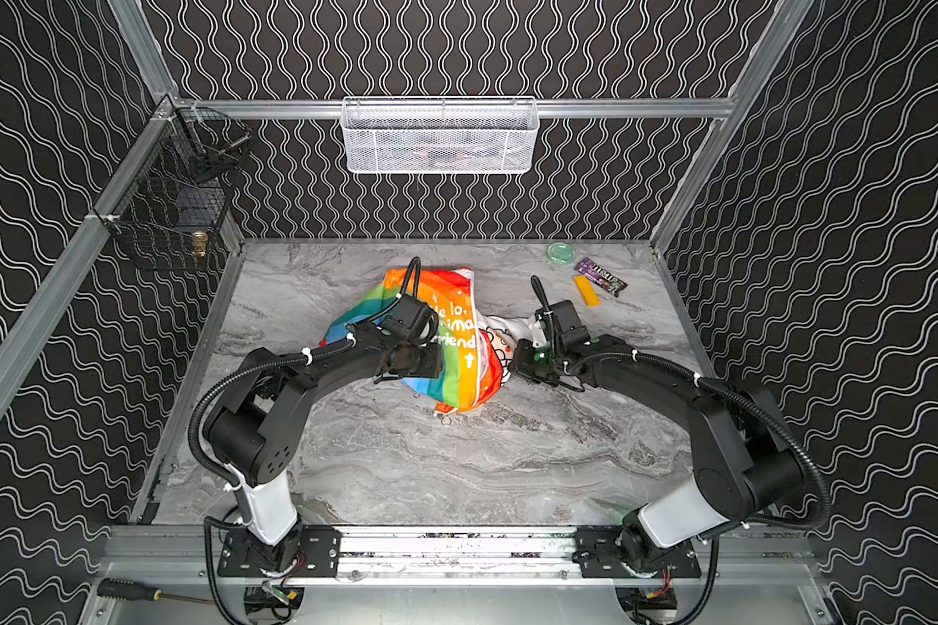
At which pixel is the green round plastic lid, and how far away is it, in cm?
(560, 251), 118.2 cm
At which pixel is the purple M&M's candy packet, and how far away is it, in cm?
(597, 273), 113.4 cm
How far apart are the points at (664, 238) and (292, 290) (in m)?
1.007
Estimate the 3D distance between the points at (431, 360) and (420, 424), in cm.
15.8
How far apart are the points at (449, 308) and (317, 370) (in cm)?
47.4
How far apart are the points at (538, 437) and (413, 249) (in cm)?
57.9
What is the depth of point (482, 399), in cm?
92.7
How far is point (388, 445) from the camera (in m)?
0.874
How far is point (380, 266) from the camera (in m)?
1.180
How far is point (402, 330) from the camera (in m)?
0.740
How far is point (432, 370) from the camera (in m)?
0.829
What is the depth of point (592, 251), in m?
1.205
